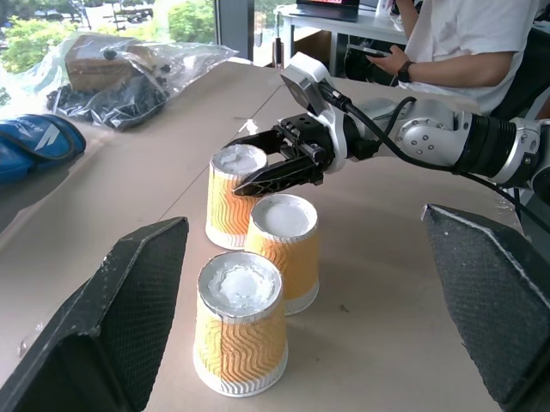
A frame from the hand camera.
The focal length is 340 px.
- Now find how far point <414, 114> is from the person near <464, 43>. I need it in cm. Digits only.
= 76.0
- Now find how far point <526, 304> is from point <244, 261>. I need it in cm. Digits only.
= 17.5
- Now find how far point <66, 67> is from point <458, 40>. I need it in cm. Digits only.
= 92.8
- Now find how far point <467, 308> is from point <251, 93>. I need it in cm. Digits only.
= 63.0
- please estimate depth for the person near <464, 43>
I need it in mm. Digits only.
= 878
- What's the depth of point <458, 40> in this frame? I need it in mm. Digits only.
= 895
